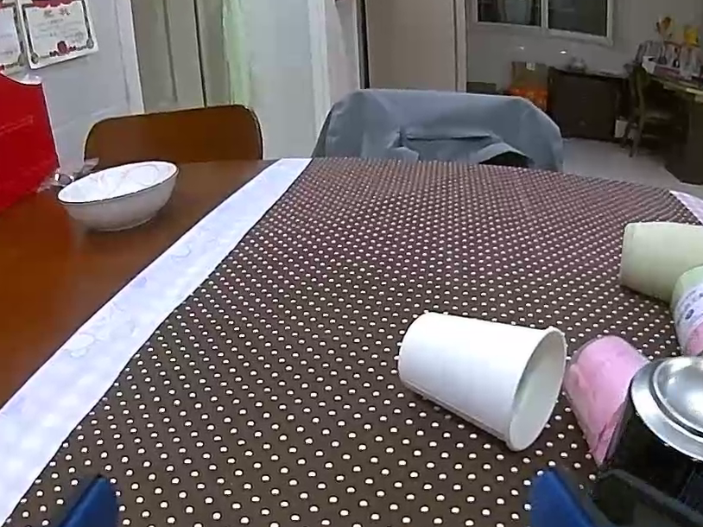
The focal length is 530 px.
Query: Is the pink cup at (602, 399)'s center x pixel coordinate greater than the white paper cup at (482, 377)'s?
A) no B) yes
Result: B
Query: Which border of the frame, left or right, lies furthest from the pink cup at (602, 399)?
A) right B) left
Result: B
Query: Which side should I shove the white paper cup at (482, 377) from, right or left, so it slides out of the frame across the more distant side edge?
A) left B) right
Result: B
